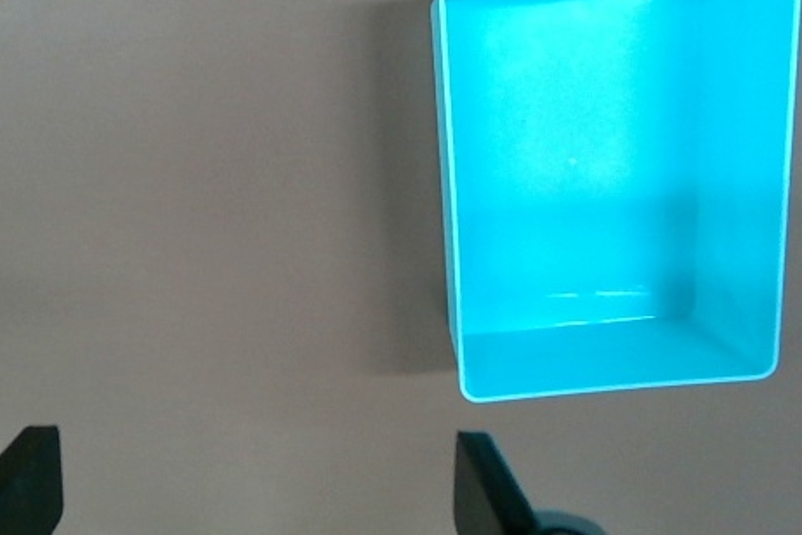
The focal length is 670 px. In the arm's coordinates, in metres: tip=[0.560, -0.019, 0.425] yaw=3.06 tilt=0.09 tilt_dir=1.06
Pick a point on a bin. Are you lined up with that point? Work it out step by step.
Bin: at (447, 181)
Where the gripper would land: (309, 171)
Error right in the image ≈ 0.109 m
Error up in the image ≈ 0.001 m
Image right, in the arm's axes = (cos(yaw), sin(yaw)) = (cos(3.06), sin(3.06)) = (-0.997, 0.082)
Image up, in the arm's axes = (-sin(yaw), cos(yaw)) = (-0.082, -0.997)
Move = error right × image right + error up × image up = 0.109 × (-0.997, 0.082) + 0.001 × (-0.082, -0.997) = (-0.109, 0.008) m
Target = tip + move = (0.560, -0.019) + (-0.109, 0.008) = (0.451, -0.011) m
Length of the move = √((-0.109)² + 0.008²) = 0.109 m
Lined up (within 0.02 m)? 0.109 ≥ 0.02, so no
